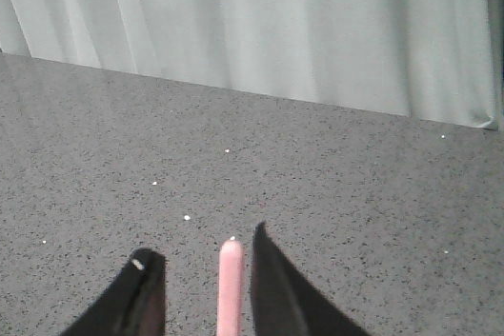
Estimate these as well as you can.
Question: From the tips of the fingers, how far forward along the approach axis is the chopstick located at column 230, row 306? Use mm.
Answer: 15 millimetres

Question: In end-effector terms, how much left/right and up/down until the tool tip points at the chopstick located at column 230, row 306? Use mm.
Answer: right 7 millimetres and down 20 millimetres

